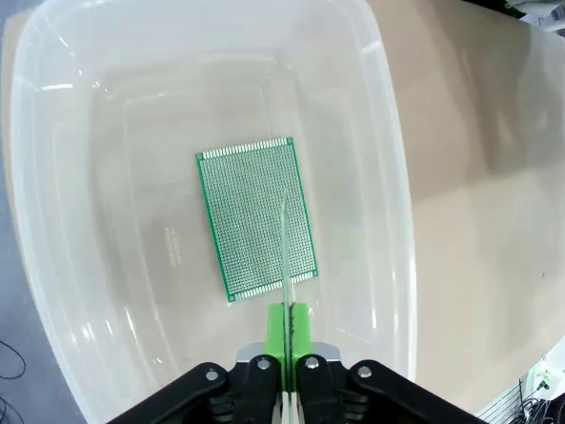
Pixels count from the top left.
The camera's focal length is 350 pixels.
Q1. the spot at (254,106) or the spot at (483,395) nearer to camera
Answer in JSON.
A1. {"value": "spot at (254,106)"}

Q2. Can you tell how far the spot at (112,335) is from the camera (centimetres)? Answer in JSON.
A2. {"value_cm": 23.5}

Q3. depth from camera for the spot at (104,180)
Give it in centimetres. Answer in JSON.
A3. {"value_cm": 23.2}

Q4. Give the depth of the spot at (269,252) relative to the camera. Give it in centimetres. Answer in JSON.
A4. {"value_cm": 27.4}

Q5. what is distance of the spot at (185,233) to the camera
Give it in centimetres. Answer in JSON.
A5. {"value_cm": 25.4}

